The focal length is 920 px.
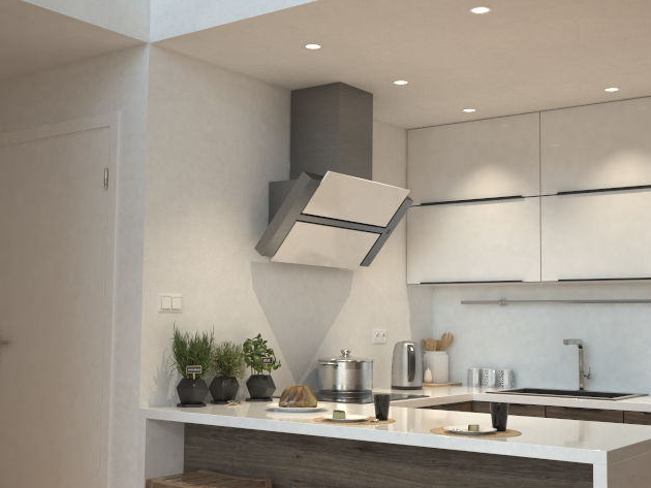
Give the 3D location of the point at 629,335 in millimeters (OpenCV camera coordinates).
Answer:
(1664, 503, 4995)

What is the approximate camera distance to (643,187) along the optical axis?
15.4 ft

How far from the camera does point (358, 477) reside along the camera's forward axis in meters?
3.39

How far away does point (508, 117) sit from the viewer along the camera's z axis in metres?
5.19

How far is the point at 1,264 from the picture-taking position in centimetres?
446

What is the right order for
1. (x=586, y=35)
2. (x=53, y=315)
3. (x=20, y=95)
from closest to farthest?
(x=586, y=35), (x=53, y=315), (x=20, y=95)

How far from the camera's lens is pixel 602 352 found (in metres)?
5.08

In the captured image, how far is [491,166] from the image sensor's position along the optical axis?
523 cm

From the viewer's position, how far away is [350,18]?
3.59 meters

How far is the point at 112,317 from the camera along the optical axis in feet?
12.9

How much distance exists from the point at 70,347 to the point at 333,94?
1.74 metres

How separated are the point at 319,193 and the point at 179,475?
145 centimetres

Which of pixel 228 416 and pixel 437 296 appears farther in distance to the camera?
pixel 437 296

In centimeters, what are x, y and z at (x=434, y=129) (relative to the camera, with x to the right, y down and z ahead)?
(65, -68, 548)

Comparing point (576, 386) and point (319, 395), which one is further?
point (576, 386)

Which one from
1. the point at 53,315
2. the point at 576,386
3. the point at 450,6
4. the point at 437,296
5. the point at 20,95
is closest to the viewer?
the point at 450,6

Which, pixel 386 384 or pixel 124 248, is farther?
pixel 386 384

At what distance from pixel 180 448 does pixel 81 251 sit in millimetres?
984

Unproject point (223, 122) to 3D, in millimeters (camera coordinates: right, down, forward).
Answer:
(-475, -569, 4291)

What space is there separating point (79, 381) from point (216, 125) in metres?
1.31

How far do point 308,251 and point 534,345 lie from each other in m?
1.61

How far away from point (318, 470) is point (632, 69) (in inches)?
92.1

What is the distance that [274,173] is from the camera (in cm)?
457
